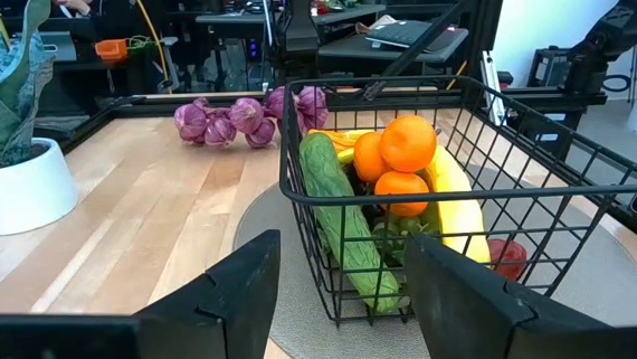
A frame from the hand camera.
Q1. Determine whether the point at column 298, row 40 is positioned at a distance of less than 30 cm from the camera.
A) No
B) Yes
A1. A)

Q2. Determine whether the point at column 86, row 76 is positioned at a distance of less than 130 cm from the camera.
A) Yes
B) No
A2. B)

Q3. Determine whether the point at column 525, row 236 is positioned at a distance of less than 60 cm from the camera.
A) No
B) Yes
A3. B)

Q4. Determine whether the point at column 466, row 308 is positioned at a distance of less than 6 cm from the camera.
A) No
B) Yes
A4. A)

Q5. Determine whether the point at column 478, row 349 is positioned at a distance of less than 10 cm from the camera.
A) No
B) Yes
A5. B)

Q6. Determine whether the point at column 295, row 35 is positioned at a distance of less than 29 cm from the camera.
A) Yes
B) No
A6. B)

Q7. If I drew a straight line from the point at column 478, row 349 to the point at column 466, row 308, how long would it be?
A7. 0.8 cm

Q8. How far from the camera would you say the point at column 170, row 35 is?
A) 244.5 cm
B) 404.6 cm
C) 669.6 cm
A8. A)

